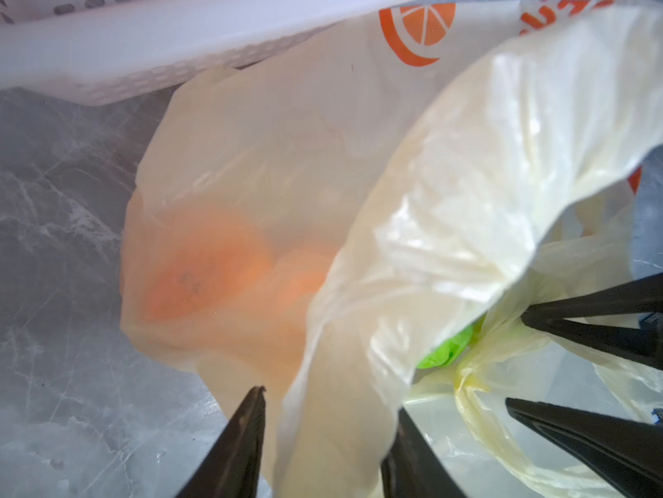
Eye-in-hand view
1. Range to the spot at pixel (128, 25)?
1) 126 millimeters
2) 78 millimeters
2
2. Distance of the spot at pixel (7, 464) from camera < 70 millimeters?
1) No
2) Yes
1
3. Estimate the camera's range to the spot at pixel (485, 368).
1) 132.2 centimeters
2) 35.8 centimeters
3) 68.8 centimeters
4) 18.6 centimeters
4
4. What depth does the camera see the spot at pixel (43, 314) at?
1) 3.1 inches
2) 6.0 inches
2
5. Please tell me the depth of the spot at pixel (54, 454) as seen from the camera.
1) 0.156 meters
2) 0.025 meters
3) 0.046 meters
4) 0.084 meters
1
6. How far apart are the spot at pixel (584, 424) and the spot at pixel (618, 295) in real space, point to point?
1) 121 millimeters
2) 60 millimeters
2
